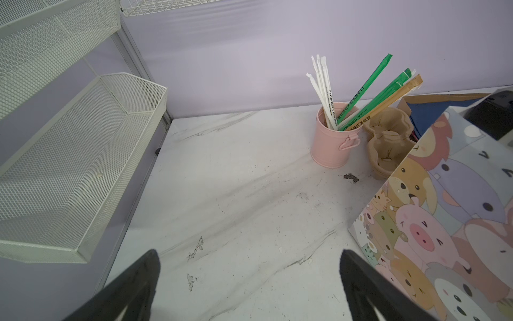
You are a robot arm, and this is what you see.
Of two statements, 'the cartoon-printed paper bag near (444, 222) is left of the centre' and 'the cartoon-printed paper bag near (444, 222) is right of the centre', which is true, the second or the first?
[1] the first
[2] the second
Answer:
[2]
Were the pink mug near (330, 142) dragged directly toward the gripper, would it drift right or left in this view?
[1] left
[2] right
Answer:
[1]
